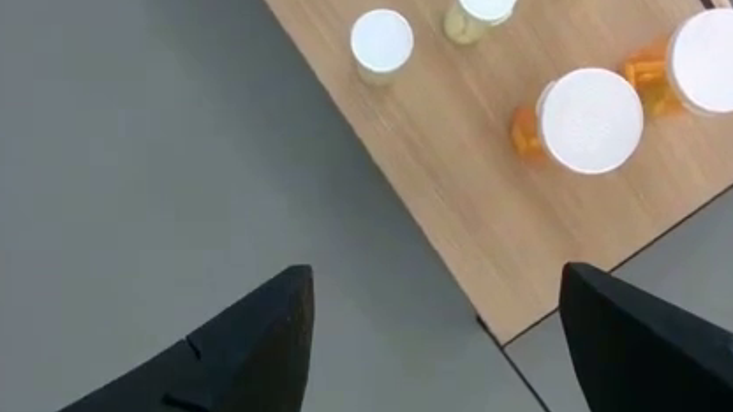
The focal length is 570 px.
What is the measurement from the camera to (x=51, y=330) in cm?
35.4

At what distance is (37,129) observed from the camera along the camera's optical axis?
1.138 feet

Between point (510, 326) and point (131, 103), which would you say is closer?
point (510, 326)

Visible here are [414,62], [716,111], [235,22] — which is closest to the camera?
[716,111]

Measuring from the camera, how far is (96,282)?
353 mm

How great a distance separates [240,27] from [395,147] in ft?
0.406

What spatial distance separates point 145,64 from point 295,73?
0.088 m

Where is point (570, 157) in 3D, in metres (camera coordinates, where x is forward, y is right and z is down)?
(0.238, 0.086, -0.021)

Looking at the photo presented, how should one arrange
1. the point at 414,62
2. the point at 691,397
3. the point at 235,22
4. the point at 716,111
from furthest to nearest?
the point at 235,22 > the point at 414,62 > the point at 716,111 > the point at 691,397

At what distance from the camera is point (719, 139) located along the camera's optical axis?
0.995 ft

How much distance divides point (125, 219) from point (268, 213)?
85 millimetres

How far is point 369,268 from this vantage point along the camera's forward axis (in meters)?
0.352

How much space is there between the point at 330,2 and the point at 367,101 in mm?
55

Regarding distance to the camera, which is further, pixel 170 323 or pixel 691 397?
pixel 170 323

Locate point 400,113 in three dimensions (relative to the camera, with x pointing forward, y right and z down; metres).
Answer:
(0.303, 0.019, -0.049)

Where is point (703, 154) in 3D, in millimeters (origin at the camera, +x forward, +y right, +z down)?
(304, 186, -29)

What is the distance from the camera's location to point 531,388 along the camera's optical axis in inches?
13.94

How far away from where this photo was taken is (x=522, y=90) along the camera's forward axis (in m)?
0.302

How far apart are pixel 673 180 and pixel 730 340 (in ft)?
0.872

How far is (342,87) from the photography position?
30.2 cm

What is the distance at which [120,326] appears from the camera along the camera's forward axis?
0.354 meters

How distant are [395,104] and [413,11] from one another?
0.050 m
